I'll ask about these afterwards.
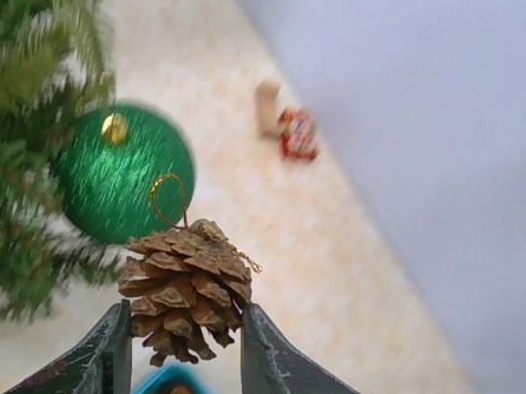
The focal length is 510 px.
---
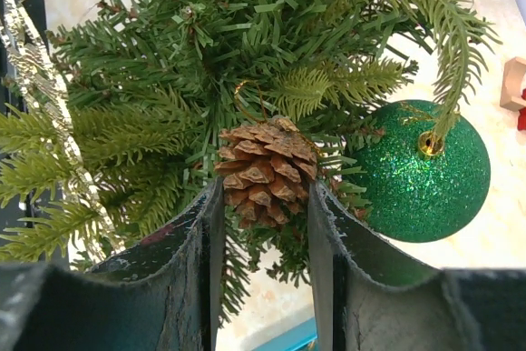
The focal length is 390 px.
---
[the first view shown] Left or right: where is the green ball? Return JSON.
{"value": "left"}
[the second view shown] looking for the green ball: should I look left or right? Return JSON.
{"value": "right"}
